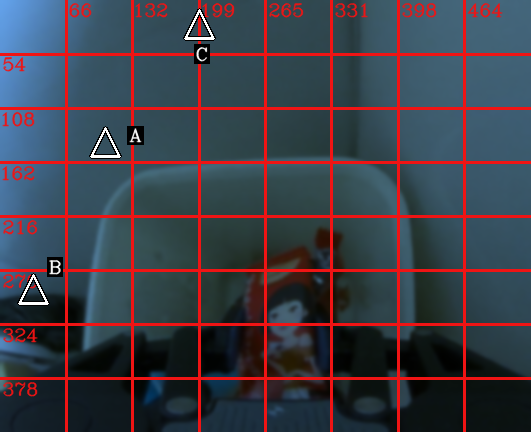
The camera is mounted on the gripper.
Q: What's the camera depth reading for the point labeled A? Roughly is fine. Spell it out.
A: Thirty-two centimetres.
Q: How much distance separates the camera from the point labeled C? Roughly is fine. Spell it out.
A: Twenty-five centimetres.
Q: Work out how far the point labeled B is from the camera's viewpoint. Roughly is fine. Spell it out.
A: Fifty-two centimetres.
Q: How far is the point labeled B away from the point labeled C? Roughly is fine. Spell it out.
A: Fifty-nine centimetres.
